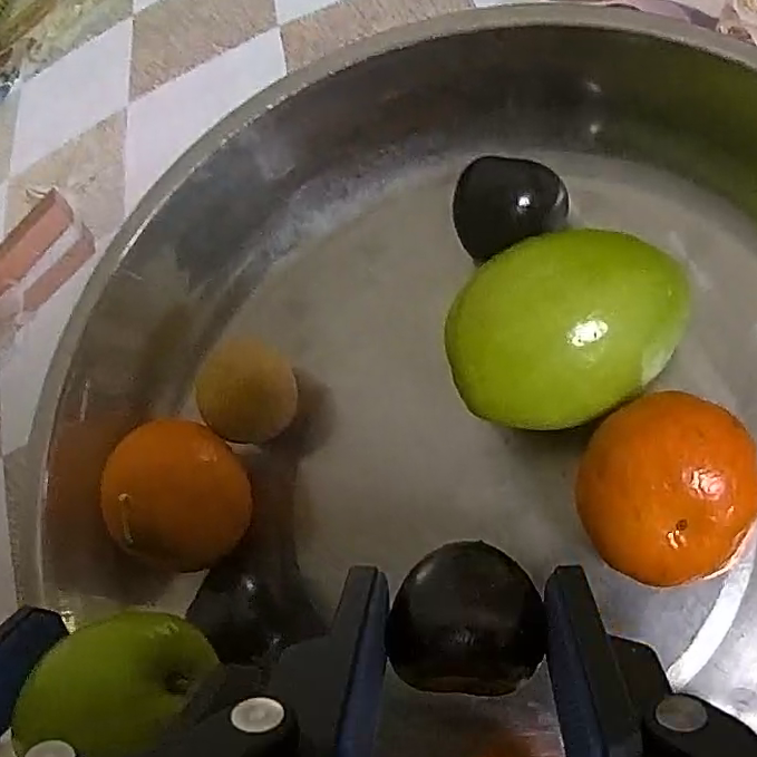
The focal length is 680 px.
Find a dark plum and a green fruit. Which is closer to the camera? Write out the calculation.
Dark plum: pixel (510, 204), depth: about 14.9 cm
Green fruit: pixel (566, 329), depth: about 12.3 cm
Depths: 12.3 < 14.9
Closer to the camera: green fruit
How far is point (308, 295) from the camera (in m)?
0.176
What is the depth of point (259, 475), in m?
0.168
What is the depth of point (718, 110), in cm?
14.0
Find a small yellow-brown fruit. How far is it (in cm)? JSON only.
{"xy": [246, 388], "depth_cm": 15.5}
